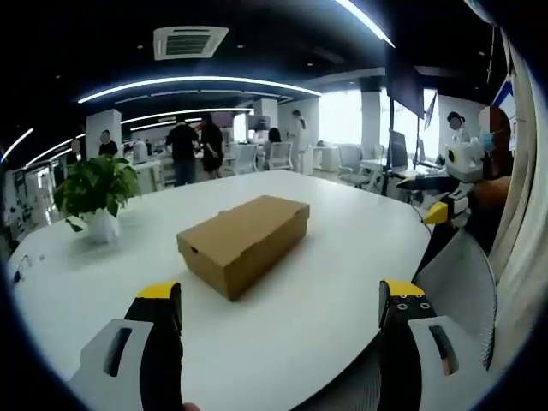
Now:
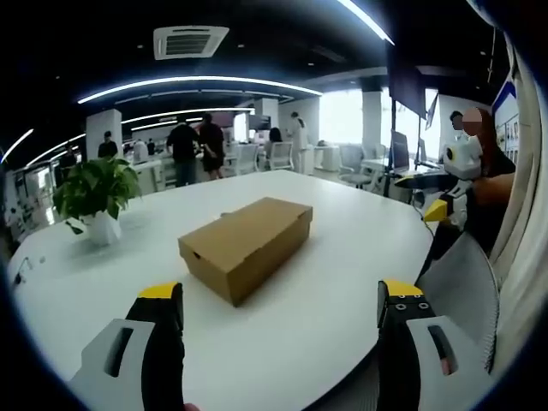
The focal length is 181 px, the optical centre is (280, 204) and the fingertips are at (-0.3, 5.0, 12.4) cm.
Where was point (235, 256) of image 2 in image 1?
[232, 250]
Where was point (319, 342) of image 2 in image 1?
[316, 337]
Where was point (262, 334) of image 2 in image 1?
[259, 328]
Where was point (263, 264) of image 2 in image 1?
[260, 259]
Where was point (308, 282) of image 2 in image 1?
[305, 278]
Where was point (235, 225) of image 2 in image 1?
[233, 222]
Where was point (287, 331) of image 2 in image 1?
[283, 326]
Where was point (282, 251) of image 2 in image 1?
[279, 247]
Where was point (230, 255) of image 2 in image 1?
[227, 249]
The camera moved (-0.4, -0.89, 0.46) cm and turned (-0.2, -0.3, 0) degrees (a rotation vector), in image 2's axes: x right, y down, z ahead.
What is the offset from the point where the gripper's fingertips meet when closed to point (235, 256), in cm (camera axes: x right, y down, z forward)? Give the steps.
Same point in image 1: (232, 250)
Lens distortion: small
Corrected for the turn = (232, 250) rotated by (0.2, 0.3, 0) degrees = (233, 249)
Shift in y = 249 − 256 = -7 px, too small to triangulate
Depth by eye ≈ 27.8 cm
Right of the camera ≈ -7.3 cm
Down from the camera ≈ 8.4 cm
Offset = (right, down, depth) − fingertips = (-7.3, 8.4, 27.8) − (-0.3, 5.0, 12.4) = (-7.0, 3.4, 15.4) cm
If I closed now, would that point be between the fingertips? no
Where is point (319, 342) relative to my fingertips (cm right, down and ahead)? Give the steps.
Same point in image 1: (316, 337)
Lens distortion: too large to triangulate
Depth by eye ≈ 21.0 cm
Right of the camera ≈ 5.9 cm
Down from the camera ≈ 20.8 cm
Offset = (right, down, depth) − fingertips = (5.9, 20.8, 21.0) − (-0.3, 5.0, 12.4) = (6.2, 15.8, 8.6) cm
If I closed now, would that point be between the fingertips? no
